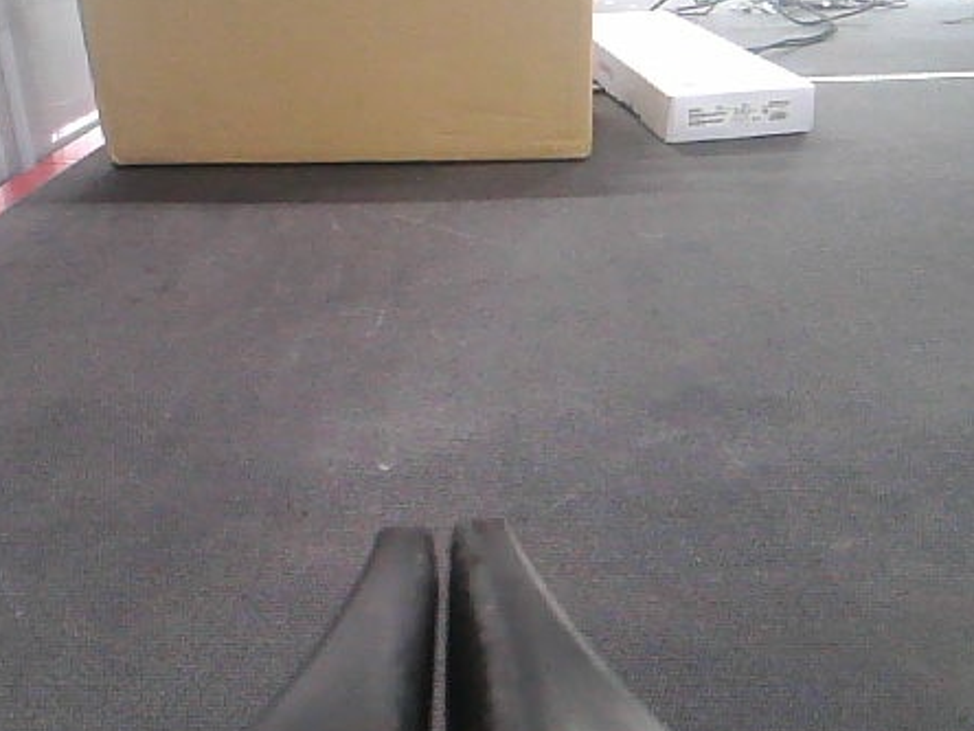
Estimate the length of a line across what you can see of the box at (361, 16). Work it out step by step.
True span ~ 44.7 cm
Opposite edges: (83, 25), (590, 10)
Span in the image = sqrt((590 - 83)**2 + (25 - 10)**2) = 507 px
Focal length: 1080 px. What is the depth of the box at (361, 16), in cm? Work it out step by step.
Depth = focal length * true span / span in the image = 1080 * 44.7 / 507 = 95.2 cm
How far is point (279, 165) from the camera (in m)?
1.023
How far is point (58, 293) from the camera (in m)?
0.729
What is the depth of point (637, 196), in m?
0.872
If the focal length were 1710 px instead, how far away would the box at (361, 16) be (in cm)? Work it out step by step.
Depth = focal length * true span / span in the image = 1710 * 44.7 / 507 = 150.8 cm
